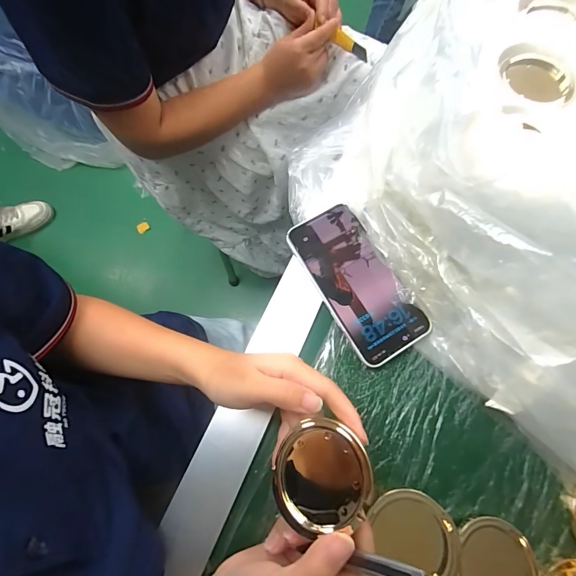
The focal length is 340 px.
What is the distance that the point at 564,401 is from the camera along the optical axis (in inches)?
9.79

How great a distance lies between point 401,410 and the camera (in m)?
0.314

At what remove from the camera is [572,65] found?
306mm

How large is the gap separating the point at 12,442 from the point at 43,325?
12.0 cm

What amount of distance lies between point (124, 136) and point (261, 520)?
1.642 ft

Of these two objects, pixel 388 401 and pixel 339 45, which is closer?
pixel 388 401

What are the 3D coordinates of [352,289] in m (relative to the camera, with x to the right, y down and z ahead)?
(0.065, 0.000, 0.330)

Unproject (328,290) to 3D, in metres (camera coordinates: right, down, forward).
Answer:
(0.040, 0.001, 0.331)

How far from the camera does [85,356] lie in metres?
0.335

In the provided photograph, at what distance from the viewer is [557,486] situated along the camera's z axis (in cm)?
29.2

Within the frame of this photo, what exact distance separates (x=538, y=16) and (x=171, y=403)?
0.568 meters

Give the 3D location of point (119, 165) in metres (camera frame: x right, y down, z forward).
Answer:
(-0.640, -0.473, 1.307)

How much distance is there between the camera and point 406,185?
268 mm

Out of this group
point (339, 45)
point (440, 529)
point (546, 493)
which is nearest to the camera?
point (440, 529)

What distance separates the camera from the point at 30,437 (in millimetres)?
230

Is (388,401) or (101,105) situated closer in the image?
(388,401)

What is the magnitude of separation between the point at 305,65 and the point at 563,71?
0.321 m

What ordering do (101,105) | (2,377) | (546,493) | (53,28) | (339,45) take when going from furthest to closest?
(339,45) > (101,105) > (53,28) > (546,493) > (2,377)

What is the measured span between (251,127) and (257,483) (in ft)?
1.674

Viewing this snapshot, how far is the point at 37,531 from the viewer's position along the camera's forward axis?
0.206 metres

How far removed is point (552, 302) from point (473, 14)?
30.8 centimetres

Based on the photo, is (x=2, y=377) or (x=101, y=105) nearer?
(x=2, y=377)

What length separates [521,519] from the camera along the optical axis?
0.285 metres
